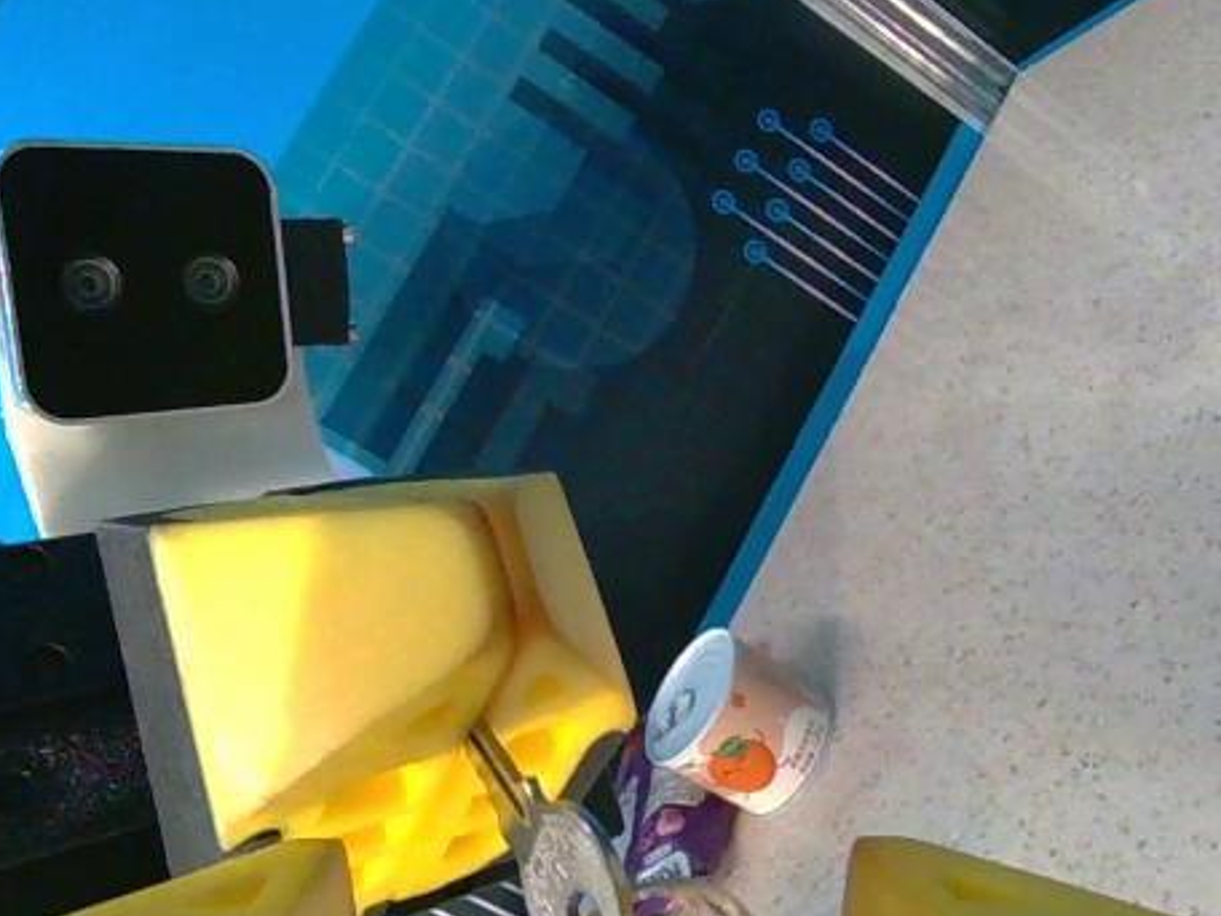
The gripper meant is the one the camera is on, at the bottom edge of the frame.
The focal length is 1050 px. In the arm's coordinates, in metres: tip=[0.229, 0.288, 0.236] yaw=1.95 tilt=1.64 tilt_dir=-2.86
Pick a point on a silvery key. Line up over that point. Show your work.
Silvery key: at (577, 882)
Where the gripper would land: (597, 893)
Gap right in the image: about -0.004 m
Gap up in the image: about 0.005 m
Image right, in the arm's axes = (cos(yaw), sin(yaw)) = (cos(1.95), sin(1.95)) = (-0.370, 0.929)
Image up, in the arm's axes = (-sin(yaw), cos(yaw)) = (-0.929, -0.370)
Move = gap right * image right + gap up * image up = -0.004 * (-0.370, 0.929) + 0.005 * (-0.929, -0.370) = (-0.003, -0.006) m
Target = tip + move = (0.229, 0.288) + (-0.003, -0.006) = (0.226, 0.282) m
Length of the move = sqrt((-0.003)^2 + (-0.006)^2) = 0.007 m
Lined up before moving (within 0.02 m)? 0.007 < 0.02, so yes
